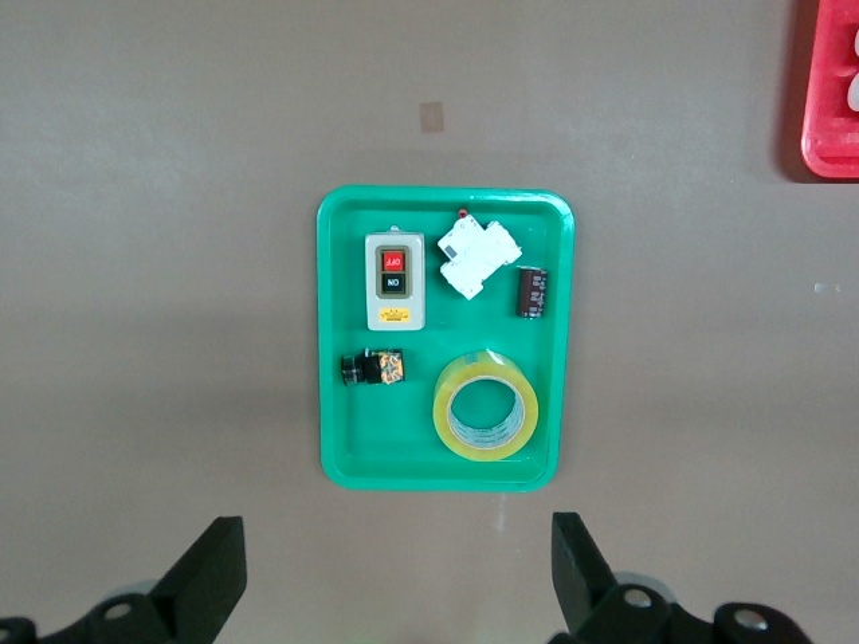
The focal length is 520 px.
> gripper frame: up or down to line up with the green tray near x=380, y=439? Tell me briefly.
Go down.
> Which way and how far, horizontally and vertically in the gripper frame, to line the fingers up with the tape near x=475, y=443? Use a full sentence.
It's 55 mm to the right and 98 mm down in the gripper's frame.
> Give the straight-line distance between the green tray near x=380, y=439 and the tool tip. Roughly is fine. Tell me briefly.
Estimated at 448 mm.
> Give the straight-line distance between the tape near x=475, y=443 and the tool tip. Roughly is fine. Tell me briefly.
Estimated at 408 mm.
